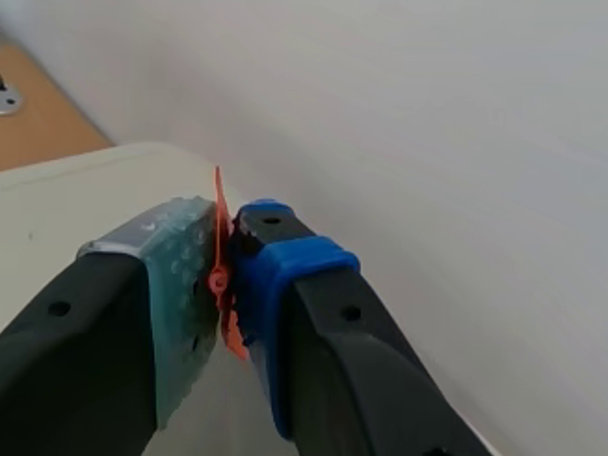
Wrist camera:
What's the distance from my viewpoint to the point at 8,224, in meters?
0.539
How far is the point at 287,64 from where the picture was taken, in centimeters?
77.0
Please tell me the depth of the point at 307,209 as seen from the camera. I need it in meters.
0.809
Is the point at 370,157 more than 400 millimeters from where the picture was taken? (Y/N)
Y
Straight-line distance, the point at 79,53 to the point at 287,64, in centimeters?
37.6
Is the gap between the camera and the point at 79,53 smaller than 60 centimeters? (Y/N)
N
